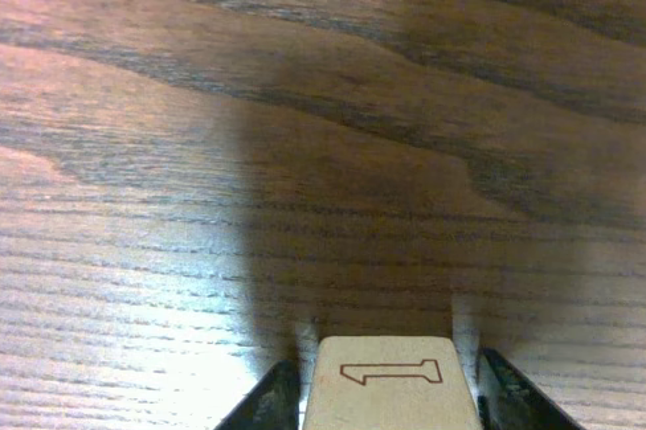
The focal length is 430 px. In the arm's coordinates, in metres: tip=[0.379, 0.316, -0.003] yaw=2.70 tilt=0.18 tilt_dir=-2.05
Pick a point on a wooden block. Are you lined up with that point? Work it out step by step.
Wooden block: pixel (387, 398)
Going straight down, the gripper lands at: (374, 393)
Gap right in the image: about 0.002 m
Gap up in the image: about 0.010 m
Image right, in the arm's axes = (cos(yaw), sin(yaw)) = (cos(2.70), sin(2.70)) = (-0.904, 0.427)
Image up, in the arm's axes = (-sin(yaw), cos(yaw)) = (-0.427, -0.904)
Move = gap right * image right + gap up * image up = 0.002 * (-0.904, 0.427) + 0.010 * (-0.427, -0.904) = (-0.006, -0.008) m
Target = tip + move = (0.379, 0.316) + (-0.006, -0.008) = (0.373, 0.308) m
Distance to move = sqrt((-0.006)^2 + (-0.008)^2) = 0.010 m
Lined up (within 0.02 m)? 0.010 < 0.02, so yes
